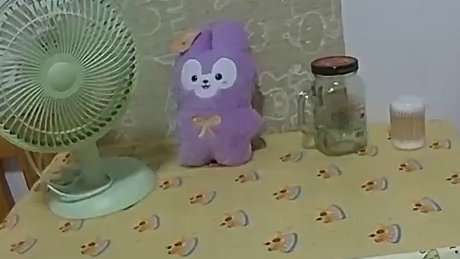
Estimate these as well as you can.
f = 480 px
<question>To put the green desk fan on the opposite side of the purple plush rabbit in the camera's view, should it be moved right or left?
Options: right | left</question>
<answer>right</answer>
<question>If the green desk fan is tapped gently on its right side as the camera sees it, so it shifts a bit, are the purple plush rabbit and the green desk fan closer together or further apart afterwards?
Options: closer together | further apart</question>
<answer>further apart</answer>
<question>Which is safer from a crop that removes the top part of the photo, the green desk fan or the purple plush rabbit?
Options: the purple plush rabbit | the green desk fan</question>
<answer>the purple plush rabbit</answer>
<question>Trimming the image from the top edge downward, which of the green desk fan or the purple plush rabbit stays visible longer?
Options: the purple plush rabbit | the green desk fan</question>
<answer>the purple plush rabbit</answer>
